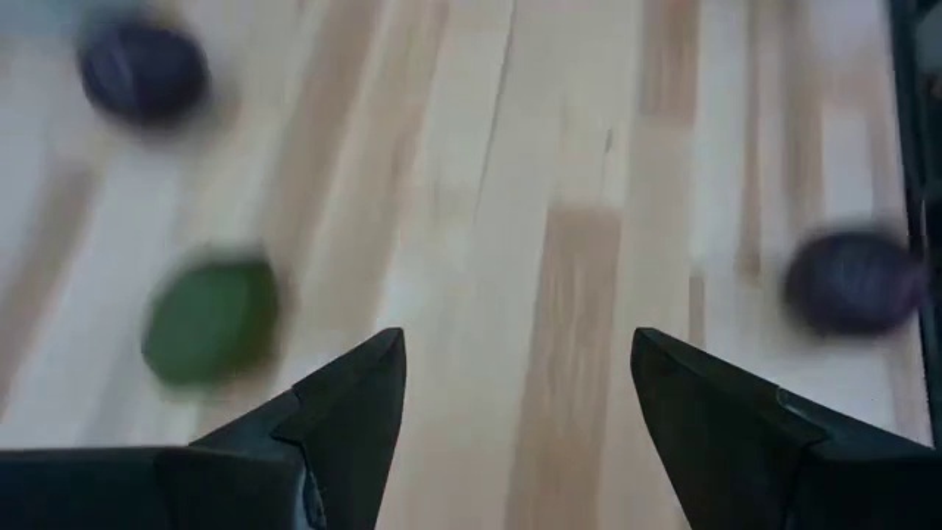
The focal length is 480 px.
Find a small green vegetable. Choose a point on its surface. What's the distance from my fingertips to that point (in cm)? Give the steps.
Where the fingertips would meet: at (519, 353), depth ≈ 11.0 cm
Small green vegetable: at (214, 314), depth ≈ 22.4 cm
Ahead = object depth - fingertip depth = 22.4 - 11.0 = 11.4 cm
Right of the fingertips ≈ -13.3 cm
Down from the fingertips ≈ 0.2 cm
Total distance = √(ahead² + right² + down²) = √(11.4² + (-13.3)² + 0.2²) = 17.5 cm
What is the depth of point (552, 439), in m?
0.254
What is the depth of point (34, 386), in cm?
24.7
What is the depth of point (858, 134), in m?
0.320
